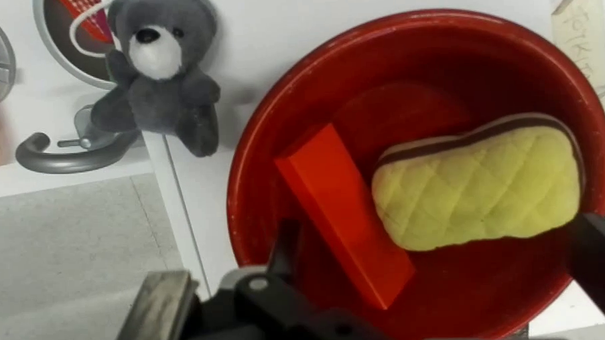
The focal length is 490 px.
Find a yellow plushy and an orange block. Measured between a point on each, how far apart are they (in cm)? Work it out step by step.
Yellow plushy: at (484, 184), depth ~ 19.5 cm
Orange block: at (317, 166), depth ~ 21.4 cm
Difference in the image plane ~ 6.8 cm
Depth difference = 21.4 - 19.5 = 1.9 cm
Distance = sqrt(difference in the image plane**2 + depth difference**2) = sqrt(6.8**2 + 1.9**2) = 7.1 cm
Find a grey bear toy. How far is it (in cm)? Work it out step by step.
Position in the image: (162, 22)
Edges: (107, 60), (210, 77)
Size in pixels = sqrt((210 - 107)**2 + (77 - 60)**2) = 104 px
Physical size ~ 4.1 cm
Depth = focal length * physical size / size in pixels = 490 * 4.1 / 104 = 19.3 cm
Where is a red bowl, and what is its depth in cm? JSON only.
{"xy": [427, 72], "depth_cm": 22.5}
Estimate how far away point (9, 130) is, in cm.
60.4
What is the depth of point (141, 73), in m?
0.186
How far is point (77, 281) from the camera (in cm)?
126.6
